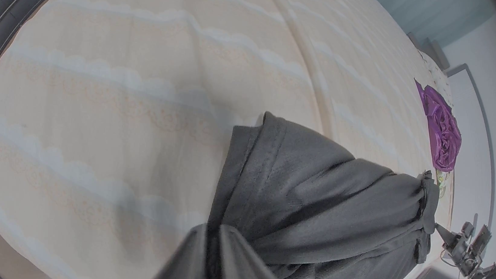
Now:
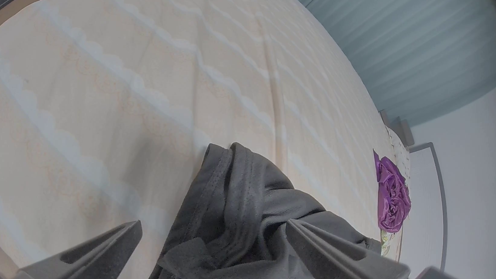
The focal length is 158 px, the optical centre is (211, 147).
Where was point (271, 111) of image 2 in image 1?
[300, 58]
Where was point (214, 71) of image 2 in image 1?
[217, 31]
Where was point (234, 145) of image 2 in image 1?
[265, 116]
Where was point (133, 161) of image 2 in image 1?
[154, 169]
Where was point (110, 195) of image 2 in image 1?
[141, 213]
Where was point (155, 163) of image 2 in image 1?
[179, 164]
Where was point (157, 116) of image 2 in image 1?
[166, 108]
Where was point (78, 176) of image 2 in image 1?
[103, 202]
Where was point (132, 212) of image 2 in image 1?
[170, 224]
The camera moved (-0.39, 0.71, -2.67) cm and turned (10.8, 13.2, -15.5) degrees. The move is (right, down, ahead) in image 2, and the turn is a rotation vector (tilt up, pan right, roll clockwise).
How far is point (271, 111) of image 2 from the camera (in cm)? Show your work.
Match in image 1: (300, 58)
Lens distortion: too large to triangulate
Depth by eye: about 19.3 cm
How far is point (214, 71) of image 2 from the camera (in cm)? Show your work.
Match in image 1: (217, 31)
Lens distortion: too large to triangulate
Depth by eye: about 16.9 cm
